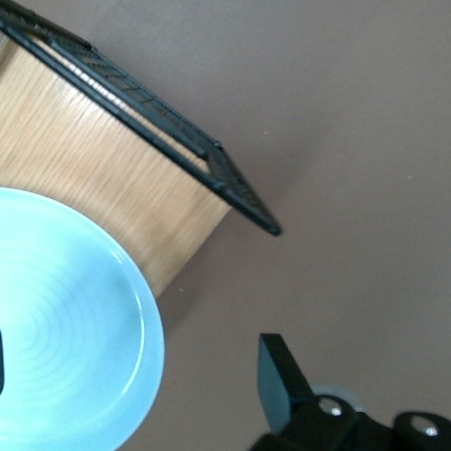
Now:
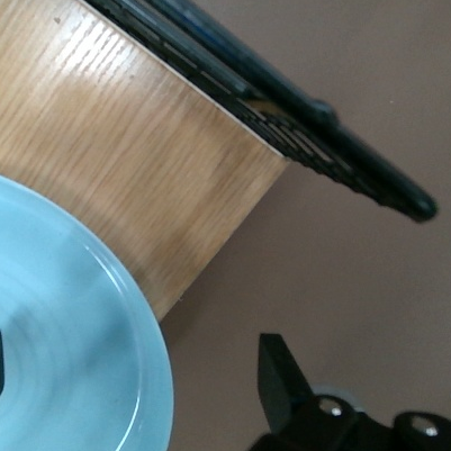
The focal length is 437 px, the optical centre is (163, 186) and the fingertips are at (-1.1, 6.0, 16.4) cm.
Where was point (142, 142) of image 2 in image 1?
[144, 177]
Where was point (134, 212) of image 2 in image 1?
[139, 222]
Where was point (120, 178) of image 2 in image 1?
[130, 200]
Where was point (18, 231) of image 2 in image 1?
[63, 234]
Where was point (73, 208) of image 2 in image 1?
[99, 219]
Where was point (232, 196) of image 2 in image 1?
[205, 213]
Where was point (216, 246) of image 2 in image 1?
[195, 247]
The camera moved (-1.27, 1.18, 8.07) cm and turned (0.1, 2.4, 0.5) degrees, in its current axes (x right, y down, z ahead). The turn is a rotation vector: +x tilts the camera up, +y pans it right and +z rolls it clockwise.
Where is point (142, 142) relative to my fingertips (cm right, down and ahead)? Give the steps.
Same point in image 1: (144, 177)
Lens distortion: small
With the camera's turn undone = (144, 177) rotated by (-0.1, -2.4, -0.5) degrees = (126, 178)
Disparity in y = 178 - 142 = 36 px
Pixels from centre = 178 - 186 = -8 px
Depth = (focal length · move down - pixels from centre · move ahead) / disparity = (437 · 1.18 - (-8) · 8.07) / 36 = (515.66 - (-64.56)) / 36 = 580.22 / 36 = 16.1 cm
Right of the camera = (x - centre x) · depth / focal length = (142 - 163) · 16.1 / 437 = -0.8 cm
Down from the camera = (y - centre y) · depth / focal length = (142 - 186) · 16.1 / 437 = -1.6 cm
Offset = (right, down, depth) - fingertips = (-0.8, -1.6, 16.1) - (-1.1, 6.0, 16.4) = (0.3, -7.6, -0.3) cm
Is that point where the fingertips would close? no
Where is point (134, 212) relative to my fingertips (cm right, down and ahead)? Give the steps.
Same point in image 1: (139, 222)
Lens distortion: small
With the camera's turn undone = (139, 222) rotated by (-0.1, -2.4, -0.5) degrees = (121, 223)
Disparity in x = 121 - 134 = -13 px
Pixels from centre = 121 - 163 = -42 px
Depth = (focal length · move right - pixels from centre · move ahead) / disparity = (437 · (-1.27) - (-42) · 8.07) / (-13) = (-554.99 - (-338.94)) / (-13) = -216.05 / (-13) = 16.6 cm
Right of the camera = (x - centre x) · depth / focal length = (134 - 163) · 16.6 / 437 = -1.1 cm
Down from the camera = (y - centre y) · depth / focal length = (212 - 186) · 16.6 / 437 = 1.0 cm
Offset = (right, down, depth) - fingertips = (-1.1, 1.0, 16.6) - (-1.1, 6.0, 16.4) = (0.0, -5.0, 0.2) cm
Is that point where the fingertips would close? no
